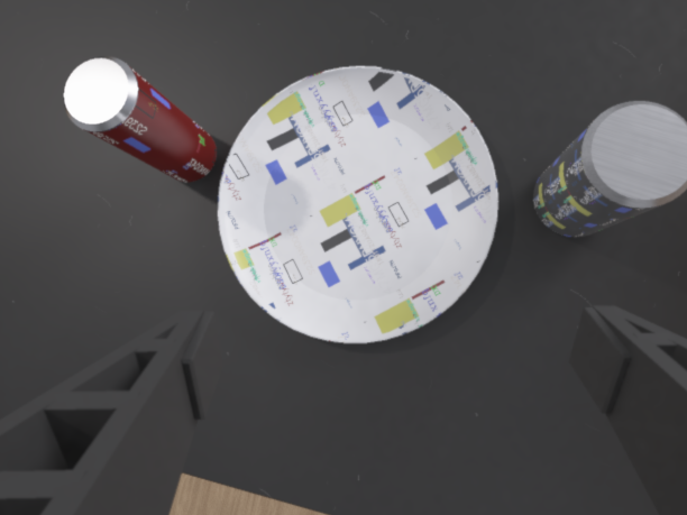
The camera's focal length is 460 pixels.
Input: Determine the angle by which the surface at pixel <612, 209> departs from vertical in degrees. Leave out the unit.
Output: 0
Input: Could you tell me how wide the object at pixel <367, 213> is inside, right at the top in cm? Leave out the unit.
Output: 23.6
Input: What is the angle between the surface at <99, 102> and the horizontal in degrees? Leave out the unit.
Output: 0
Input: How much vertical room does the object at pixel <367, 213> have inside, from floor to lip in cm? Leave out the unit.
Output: 2.0
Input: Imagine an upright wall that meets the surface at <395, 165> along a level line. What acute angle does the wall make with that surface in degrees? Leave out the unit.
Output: 90
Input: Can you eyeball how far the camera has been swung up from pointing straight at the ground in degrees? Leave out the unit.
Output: 10
